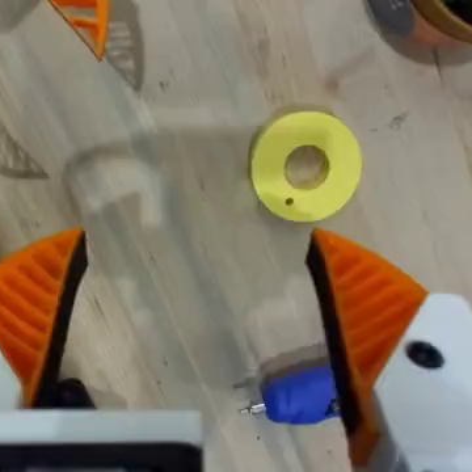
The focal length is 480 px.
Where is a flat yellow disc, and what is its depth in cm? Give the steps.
Position in the image: (306, 165)
Opposite edges: (251, 166), (361, 166)
Apparent size = 361 - 251 = 110 px
True size: about 8.9 cm
Depth = focal length * true size / apparent size = 480 * 8.9 / 110 = 38.8 cm
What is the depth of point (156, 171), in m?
0.40
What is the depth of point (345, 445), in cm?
46.1
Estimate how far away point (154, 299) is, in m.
0.42
